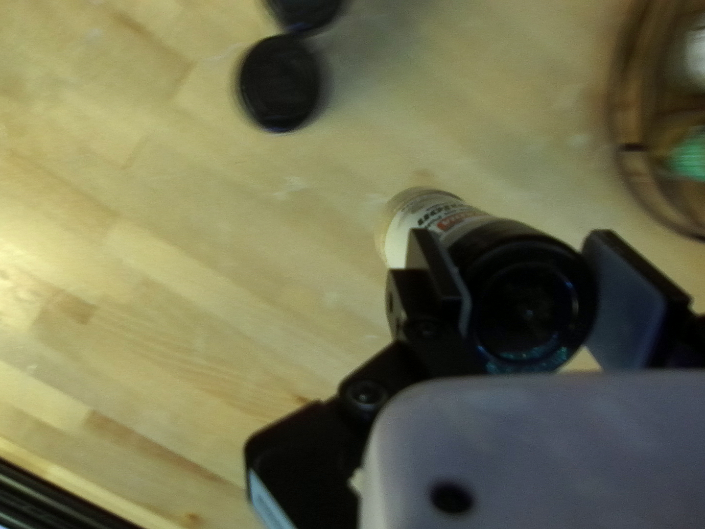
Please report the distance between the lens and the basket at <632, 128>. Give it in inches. 14.2
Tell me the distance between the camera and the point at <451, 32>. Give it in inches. 13.7
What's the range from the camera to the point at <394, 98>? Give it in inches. 14.0
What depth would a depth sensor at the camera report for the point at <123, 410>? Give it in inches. 15.1
